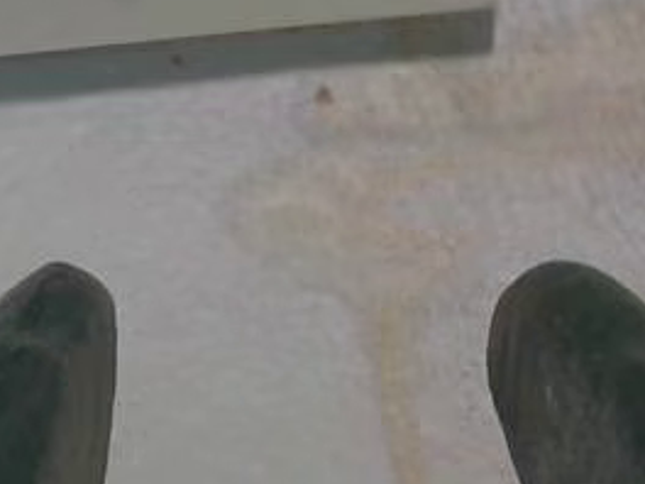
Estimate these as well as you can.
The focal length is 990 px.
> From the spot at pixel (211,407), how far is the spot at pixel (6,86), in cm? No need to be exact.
10
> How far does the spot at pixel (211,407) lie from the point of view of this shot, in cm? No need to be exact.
26
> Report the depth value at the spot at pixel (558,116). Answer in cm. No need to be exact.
19
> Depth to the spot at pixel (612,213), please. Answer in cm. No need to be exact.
20
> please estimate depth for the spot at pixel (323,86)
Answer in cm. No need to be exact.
20
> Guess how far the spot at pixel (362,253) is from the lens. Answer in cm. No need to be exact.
22
